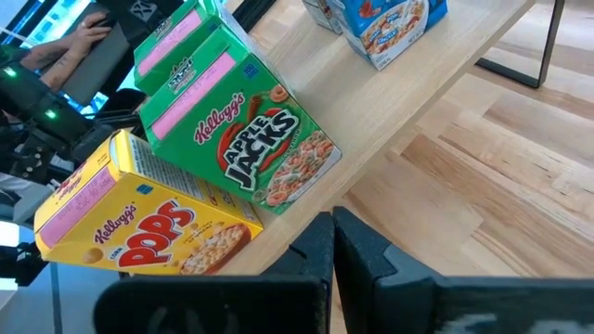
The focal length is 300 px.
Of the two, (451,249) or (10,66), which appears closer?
(451,249)

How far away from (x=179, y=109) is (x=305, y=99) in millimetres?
153

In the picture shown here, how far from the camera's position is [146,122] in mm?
159

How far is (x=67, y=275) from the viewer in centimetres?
253.0

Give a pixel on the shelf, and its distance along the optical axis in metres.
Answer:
[445,56], 0.230 metres

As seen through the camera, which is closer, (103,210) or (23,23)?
(103,210)

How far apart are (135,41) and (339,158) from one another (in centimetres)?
53.4

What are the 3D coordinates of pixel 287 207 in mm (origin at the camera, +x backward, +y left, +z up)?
(-245, 12, -32)

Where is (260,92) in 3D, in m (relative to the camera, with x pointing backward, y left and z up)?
(-0.163, 0.023, 0.041)

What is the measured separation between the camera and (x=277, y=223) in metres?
0.244

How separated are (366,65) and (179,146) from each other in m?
0.180

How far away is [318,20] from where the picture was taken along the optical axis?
314mm

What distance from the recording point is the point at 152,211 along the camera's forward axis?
180mm

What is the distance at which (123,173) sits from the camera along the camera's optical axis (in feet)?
0.513

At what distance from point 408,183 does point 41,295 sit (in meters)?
3.439

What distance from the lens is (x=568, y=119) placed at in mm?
304

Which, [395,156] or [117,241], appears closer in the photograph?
[117,241]

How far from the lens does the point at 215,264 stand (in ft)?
0.801
